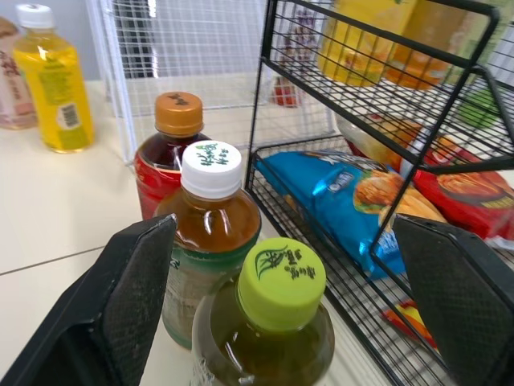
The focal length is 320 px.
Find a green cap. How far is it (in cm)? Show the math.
Pixel: (283, 277)
Opposite edges: (266, 330), (295, 241)
Apparent span = √((295 - 266)² + (330 - 241)²) = 94 px
Physical span ≈ 3.3 cm
Distance from the camera = focal length × physical span / apparent span = 320 × 3.3 / 94 = 11.2 cm
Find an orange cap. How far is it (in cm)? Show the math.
Pixel: (179, 110)
Opposite edges: (155, 114), (201, 114)
Apparent span = 201 - 155 = 46 px
Physical span ≈ 2.8 cm
Distance from the camera = focal length × physical span / apparent span = 320 × 2.8 / 46 = 19.5 cm
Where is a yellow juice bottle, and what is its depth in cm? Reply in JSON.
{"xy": [46, 59], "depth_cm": 32.4}
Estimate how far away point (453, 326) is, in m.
0.071
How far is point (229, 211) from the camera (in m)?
0.165
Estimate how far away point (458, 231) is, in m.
0.076
